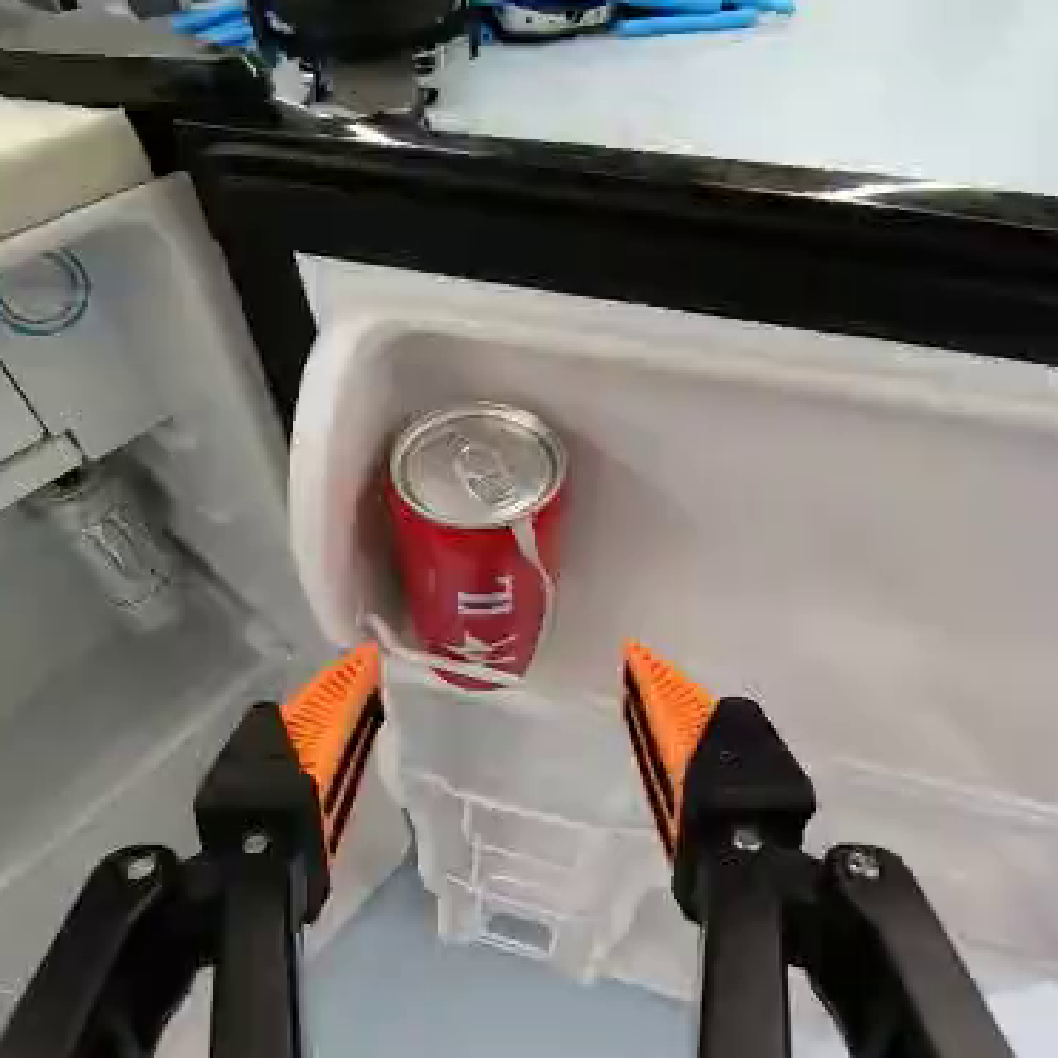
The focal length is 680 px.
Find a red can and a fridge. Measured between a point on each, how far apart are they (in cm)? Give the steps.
Red can: at (473, 467), depth ~ 20.8 cm
Fridge: at (991, 482), depth ~ 19.8 cm
Offset in the image plane ~ 15.1 cm
Depth offset = 20.8 - 19.8 = 1.0 cm
Total distance = sqrt(offset in the image plane**2 + depth offset**2) = sqrt(15.1**2 + 1.0**2) = 15.1 cm
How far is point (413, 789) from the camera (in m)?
0.372
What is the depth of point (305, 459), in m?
0.197
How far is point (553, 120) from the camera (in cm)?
215.2
